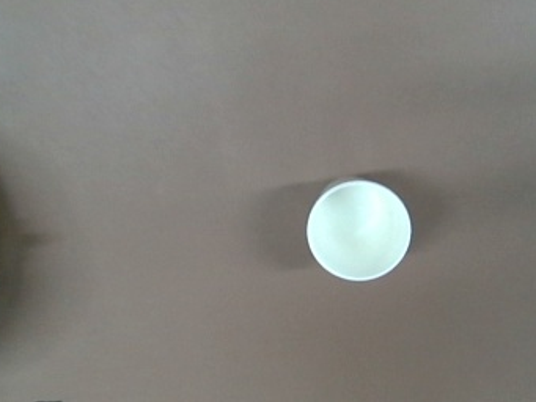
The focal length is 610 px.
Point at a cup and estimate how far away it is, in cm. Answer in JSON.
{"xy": [360, 220], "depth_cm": 51.8}
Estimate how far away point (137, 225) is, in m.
0.55
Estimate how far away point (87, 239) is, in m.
0.55
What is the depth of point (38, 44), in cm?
51.4
